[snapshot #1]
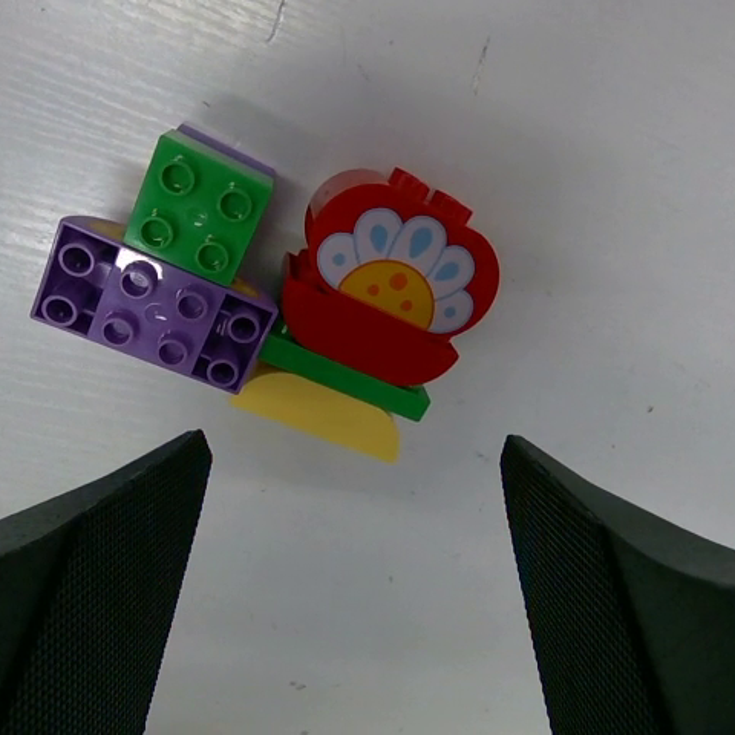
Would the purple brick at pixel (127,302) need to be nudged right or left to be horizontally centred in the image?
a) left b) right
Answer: b
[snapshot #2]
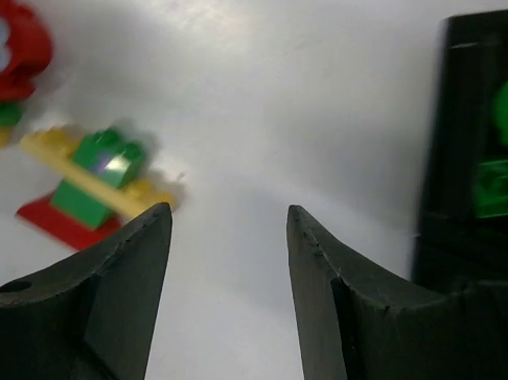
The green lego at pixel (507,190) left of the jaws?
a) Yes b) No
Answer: b
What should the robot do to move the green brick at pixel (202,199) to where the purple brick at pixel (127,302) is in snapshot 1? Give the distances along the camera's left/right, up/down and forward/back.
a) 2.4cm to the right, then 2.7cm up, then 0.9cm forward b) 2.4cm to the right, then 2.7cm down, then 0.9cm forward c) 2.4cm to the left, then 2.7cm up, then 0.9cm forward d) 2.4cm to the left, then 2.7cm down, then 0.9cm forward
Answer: d
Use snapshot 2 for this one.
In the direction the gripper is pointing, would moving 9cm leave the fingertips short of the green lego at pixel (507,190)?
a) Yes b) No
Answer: b
